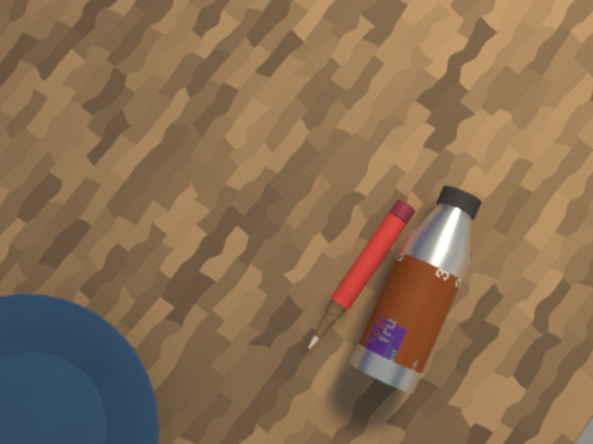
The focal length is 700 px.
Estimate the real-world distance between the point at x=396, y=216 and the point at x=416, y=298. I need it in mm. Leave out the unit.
69
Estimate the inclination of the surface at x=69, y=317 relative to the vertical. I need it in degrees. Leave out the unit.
65
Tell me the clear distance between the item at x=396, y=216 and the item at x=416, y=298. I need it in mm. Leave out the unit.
8
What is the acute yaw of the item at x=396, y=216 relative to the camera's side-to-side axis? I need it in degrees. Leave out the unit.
55
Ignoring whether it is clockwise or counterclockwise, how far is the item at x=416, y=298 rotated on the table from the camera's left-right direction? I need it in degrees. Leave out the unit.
65
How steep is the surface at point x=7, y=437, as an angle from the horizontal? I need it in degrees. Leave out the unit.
0
